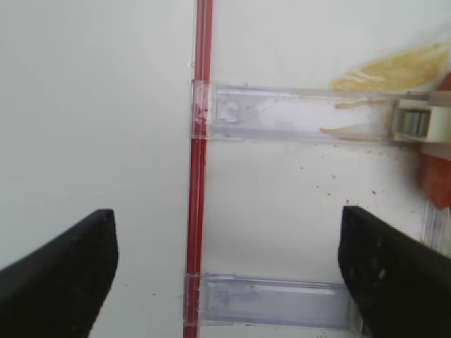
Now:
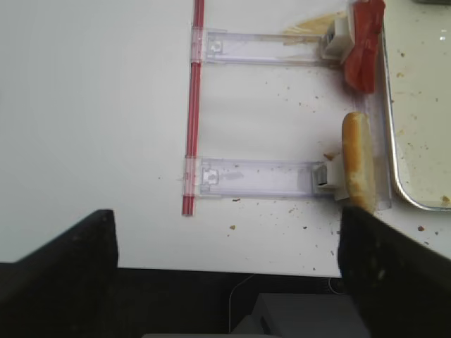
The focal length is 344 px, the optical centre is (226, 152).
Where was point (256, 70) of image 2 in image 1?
[288, 148]
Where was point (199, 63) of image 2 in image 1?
[203, 140]
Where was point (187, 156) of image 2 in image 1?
[189, 274]
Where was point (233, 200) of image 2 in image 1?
[246, 325]
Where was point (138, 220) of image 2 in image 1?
out of view
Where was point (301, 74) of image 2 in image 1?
[356, 156]
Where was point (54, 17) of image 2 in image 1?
out of view
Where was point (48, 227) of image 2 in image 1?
out of view
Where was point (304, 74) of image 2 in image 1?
[360, 158]
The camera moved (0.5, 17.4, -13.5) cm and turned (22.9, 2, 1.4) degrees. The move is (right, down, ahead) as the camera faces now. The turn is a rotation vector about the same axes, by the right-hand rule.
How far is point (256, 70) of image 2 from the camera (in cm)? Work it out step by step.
Same point in image 1: (288, 148)
Lens distortion: small
Corrected for the turn = (288, 148) rotated by (-22.9, -2, -1.4) degrees = (282, 291)
Parallax in y = 291 - 70 = 221 px
Pixels from centre = 291 - 152 = 139 px
Depth = (focal length × move down - pixels from centre × move ahead) / parallax = (344 × 17.4 - 139 × (-13.5)) / 221 = (5985.6 - (-1876.5)) / 221 = 7862.1 / 221 = 35.6 cm
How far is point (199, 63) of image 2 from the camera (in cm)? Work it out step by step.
Same point in image 1: (203, 140)
Lens distortion: small
Corrected for the turn = (203, 140) rotated by (-22.9, -2, -1.4) degrees = (190, 284)
Parallax in y = 284 - 63 = 221 px
Pixels from centre = 284 - 152 = 132 px
Depth = (focal length × move down - pixels from centre × move ahead) / parallax = (344 × 17.4 - 132 × (-13.5)) / 221 = (5985.6 - (-1782)) / 221 = 7767.6 / 221 = 35.1 cm
